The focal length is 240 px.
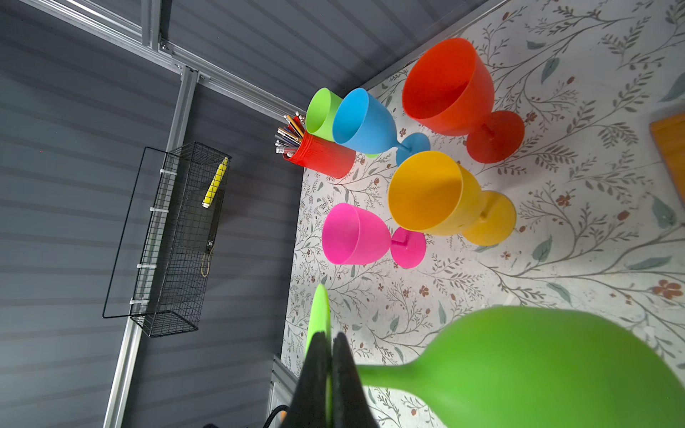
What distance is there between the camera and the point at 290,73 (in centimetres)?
66.5

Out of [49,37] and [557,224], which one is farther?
[49,37]

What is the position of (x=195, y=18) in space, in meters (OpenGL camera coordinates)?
(-0.294, 0.391, -0.527)

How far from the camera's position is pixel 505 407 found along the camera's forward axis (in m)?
0.104

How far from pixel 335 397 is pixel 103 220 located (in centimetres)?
68.7

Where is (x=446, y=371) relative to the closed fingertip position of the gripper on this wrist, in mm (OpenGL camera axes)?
(58, -24, -24)

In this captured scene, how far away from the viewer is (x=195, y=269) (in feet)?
2.050

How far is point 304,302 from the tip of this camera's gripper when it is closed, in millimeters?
616

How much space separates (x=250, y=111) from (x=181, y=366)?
2.261 ft

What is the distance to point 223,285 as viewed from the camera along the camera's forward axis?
2.216ft

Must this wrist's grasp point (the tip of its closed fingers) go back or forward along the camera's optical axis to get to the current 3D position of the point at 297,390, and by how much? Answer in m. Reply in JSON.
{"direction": "back", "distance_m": 0.027}

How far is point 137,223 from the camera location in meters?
0.565

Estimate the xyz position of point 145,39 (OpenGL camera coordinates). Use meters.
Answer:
(-0.431, 0.372, -0.561)

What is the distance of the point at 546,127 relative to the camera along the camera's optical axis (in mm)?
308

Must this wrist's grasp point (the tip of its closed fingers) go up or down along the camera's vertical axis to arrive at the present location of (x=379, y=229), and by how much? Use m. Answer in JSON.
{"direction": "up", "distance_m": 0.022}

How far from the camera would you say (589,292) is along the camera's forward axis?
0.255 metres

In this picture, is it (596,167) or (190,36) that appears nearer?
(596,167)

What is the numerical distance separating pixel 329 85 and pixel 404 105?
467 mm

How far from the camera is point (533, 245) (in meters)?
0.297

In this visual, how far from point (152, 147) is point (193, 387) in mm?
579

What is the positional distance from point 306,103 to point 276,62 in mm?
176

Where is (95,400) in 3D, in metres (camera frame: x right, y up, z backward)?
(-0.494, -0.380, -0.506)

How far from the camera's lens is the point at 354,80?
26.04 inches

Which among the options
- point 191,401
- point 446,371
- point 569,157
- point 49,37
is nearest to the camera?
point 446,371

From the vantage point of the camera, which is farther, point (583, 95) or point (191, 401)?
point (191, 401)

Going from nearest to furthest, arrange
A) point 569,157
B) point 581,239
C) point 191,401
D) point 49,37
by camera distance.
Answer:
point 581,239, point 569,157, point 49,37, point 191,401

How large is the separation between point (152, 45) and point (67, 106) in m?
0.219
